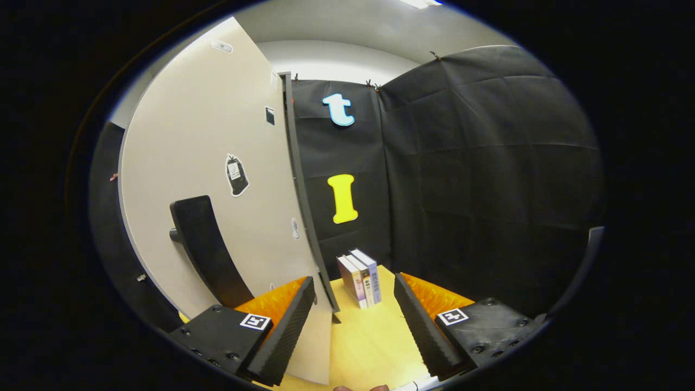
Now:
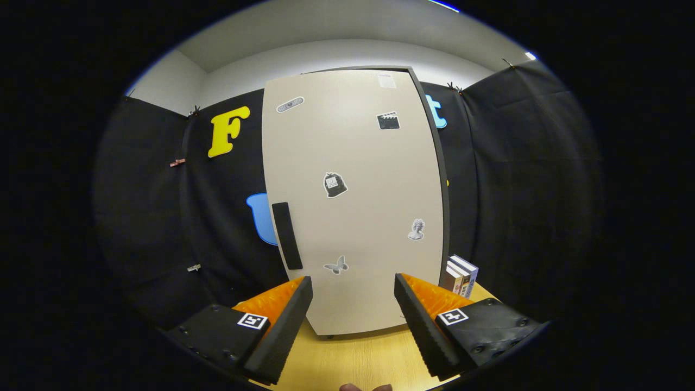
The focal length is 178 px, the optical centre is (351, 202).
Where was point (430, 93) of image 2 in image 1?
[341, 92]
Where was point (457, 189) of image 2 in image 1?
[363, 185]
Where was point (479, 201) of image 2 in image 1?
[389, 194]
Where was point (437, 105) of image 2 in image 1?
[347, 103]
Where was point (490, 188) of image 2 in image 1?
[400, 182]
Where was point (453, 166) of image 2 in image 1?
[359, 162]
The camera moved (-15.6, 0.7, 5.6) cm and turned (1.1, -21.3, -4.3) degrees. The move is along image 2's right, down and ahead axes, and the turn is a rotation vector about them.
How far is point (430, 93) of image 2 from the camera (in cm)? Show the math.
Same point in image 1: (341, 92)
Lens distortion: too large to triangulate
Depth by eye ≈ 84.8 cm
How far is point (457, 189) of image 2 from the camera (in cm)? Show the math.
Same point in image 1: (363, 185)
Lens distortion: too large to triangulate
Depth by eye ≈ 90.8 cm
